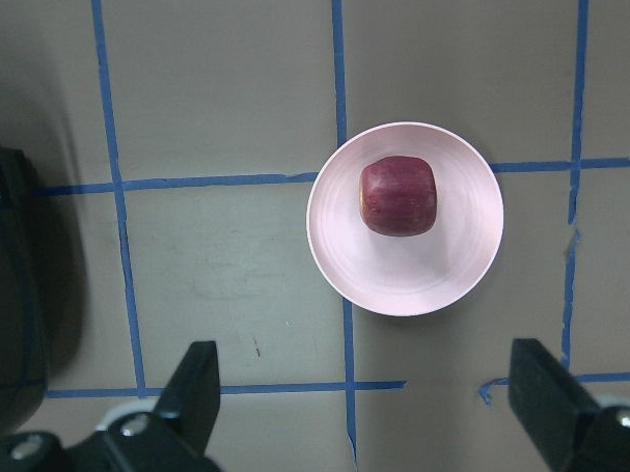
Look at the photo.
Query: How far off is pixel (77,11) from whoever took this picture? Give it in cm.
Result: Around 49.3cm.
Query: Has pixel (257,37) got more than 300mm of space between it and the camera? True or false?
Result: true
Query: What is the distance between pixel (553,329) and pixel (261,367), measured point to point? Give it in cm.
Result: Just about 32.8cm.
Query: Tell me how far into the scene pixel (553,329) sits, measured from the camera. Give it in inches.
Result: 20.8in or so.
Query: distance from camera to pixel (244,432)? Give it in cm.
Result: It's about 56.8cm away.
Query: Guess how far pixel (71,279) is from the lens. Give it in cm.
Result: Roughly 54.3cm.
